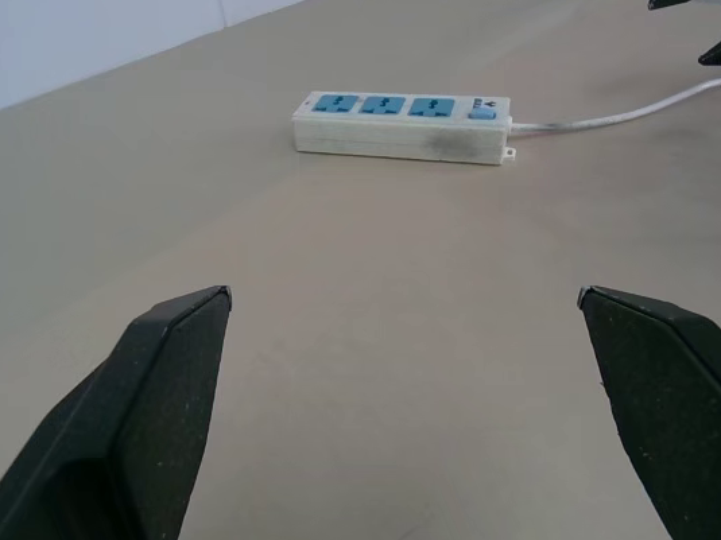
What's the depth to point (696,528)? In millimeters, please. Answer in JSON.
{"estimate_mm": 71}
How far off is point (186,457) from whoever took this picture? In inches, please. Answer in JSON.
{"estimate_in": 3.0}
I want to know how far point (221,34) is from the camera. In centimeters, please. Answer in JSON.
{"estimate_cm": 73.4}
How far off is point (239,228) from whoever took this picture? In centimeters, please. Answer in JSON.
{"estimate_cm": 37.5}
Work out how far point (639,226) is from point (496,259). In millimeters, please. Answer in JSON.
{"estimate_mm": 98}
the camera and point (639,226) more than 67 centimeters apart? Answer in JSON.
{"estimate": false}
